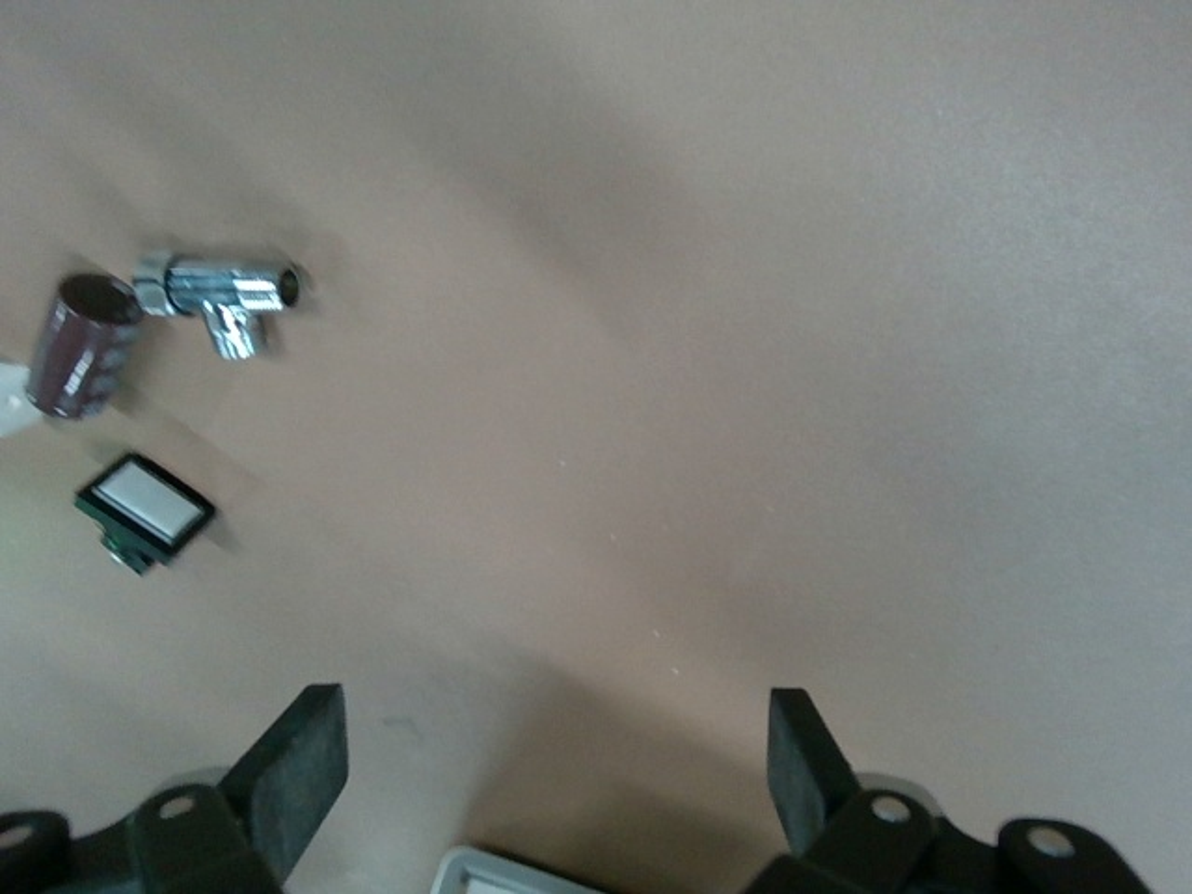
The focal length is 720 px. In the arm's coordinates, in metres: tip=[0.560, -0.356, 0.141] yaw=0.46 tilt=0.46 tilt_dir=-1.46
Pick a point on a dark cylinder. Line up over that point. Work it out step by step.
Dark cylinder: at (84, 343)
Going straight down, the gripper lands at: (635, 428)
Gap right in the picture ≈ -0.219 m
Gap up in the picture ≈ 0.036 m
Picture right, in the arm's axes = (cos(yaw), sin(yaw)) = (cos(0.46), sin(0.46)) = (0.896, 0.444)
Picture up, in the arm's axes = (-sin(yaw), cos(yaw)) = (-0.444, 0.896)
Move = gap right × picture right + gap up × picture up = -0.219 × (0.896, 0.444) + 0.036 × (-0.444, 0.896) = (-0.212, -0.065) m
Target = tip + move = (0.560, -0.356) + (-0.212, -0.065) = (0.348, -0.421) m
Length of the move = √((-0.212)² + (-0.065)²) = 0.222 m
Already lined up (within 0.02 m)? 0.222 ≥ 0.02, so no
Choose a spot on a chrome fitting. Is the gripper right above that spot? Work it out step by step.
Chrome fitting: at (216, 298)
Going straight down, the gripper lands at: (635, 428)
Gap right in the picture ≈ -0.157 m
Gap up in the picture ≈ 0.054 m
Picture right, in the arm's axes = (cos(yaw), sin(yaw)) = (cos(0.46), sin(0.46)) = (0.896, 0.444)
Picture up, in the arm's axes = (-sin(yaw), cos(yaw)) = (-0.444, 0.896)
Move = gap right × picture right + gap up × picture up = -0.157 × (0.896, 0.444) + 0.054 × (-0.444, 0.896) = (-0.165, -0.021) m
Target = tip + move = (0.560, -0.356) + (-0.165, -0.021) = (0.395, -0.377) m
Length of the move = √((-0.165)² + (-0.021)²) = 0.166 m
Lined up (within 0.02 m)? 0.166 ≥ 0.02, so no
